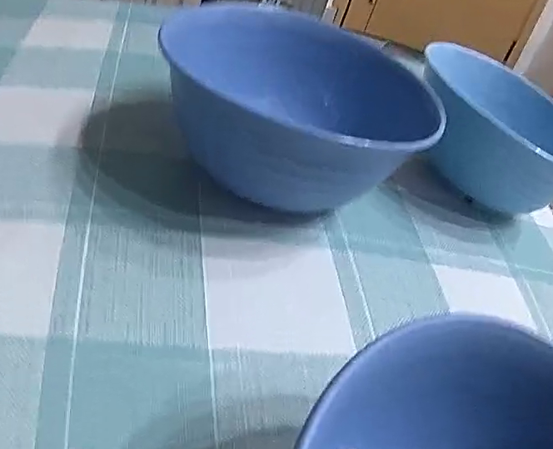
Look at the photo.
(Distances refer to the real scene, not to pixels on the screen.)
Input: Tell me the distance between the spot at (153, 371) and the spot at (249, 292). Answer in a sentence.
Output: Measured in 3D, the distance from the spot at (153, 371) to the spot at (249, 292) is 6.9 cm.
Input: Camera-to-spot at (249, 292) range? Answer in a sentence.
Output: In this image, the depth of the spot at (249, 292) is roughly 25.9 cm.
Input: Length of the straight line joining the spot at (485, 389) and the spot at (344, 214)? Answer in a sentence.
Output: Taking depth into account, the spot at (485, 389) and the spot at (344, 214) are 17.5 cm apart.
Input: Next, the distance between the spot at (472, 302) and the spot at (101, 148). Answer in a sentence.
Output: The spot at (472, 302) and the spot at (101, 148) sit about 25.5 cm from each other.
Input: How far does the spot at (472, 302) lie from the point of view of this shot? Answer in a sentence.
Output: The spot at (472, 302) sits 31.2 cm from the camera.
